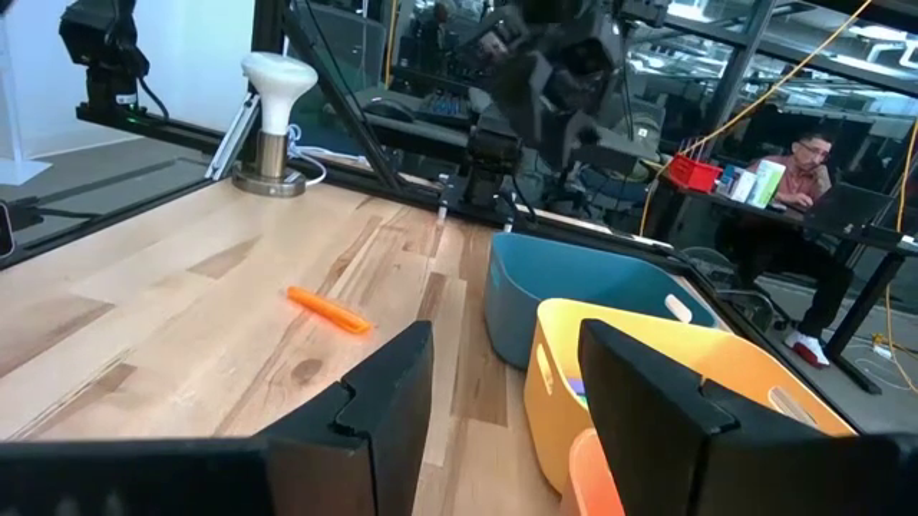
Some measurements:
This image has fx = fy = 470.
1. If this photo were placed immediately to the left of another photo, would the orange marker at (320, 306) be closer to the join than to this photo's outer edge?
no
2. Left or right: which direction should I push the orange marker at (320, 306) to widen its gap from the photo's centre line?
left
